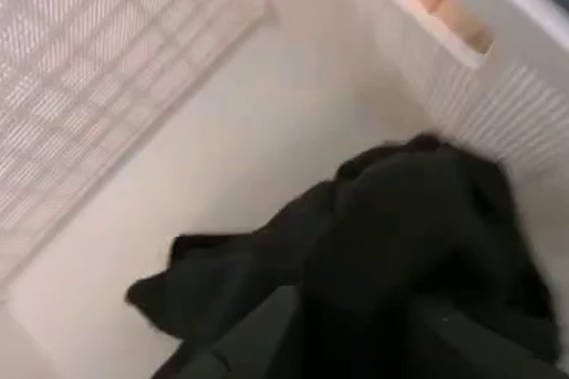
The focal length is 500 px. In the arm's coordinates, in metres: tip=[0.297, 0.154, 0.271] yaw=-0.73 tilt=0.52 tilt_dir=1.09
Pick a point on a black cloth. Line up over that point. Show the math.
Black cloth: at (366, 298)
Going straight down, the gripper lands at: (351, 309)
Gap right in the image ≈ 0.004 m
Gap up in the image ≈ 0.003 m
Image right, in the arm's axes = (cos(yaw), sin(yaw)) = (cos(-0.73), sin(-0.73)) = (0.745, -0.667)
Image up, in the arm's axes = (-sin(yaw), cos(yaw)) = (0.667, 0.745)
Move = gap right × image right + gap up × image up = 0.004 × (0.745, -0.667) + 0.003 × (0.667, 0.745) = (0.005, 0.000) m
Target = tip + move = (0.297, 0.154) + (0.005, 0.000) = (0.302, 0.154) m
Distance to move = √(0.005² + 0.000²) = 0.005 m
Already lined up (within 0.02 m)? 0.005 < 0.02, so yes
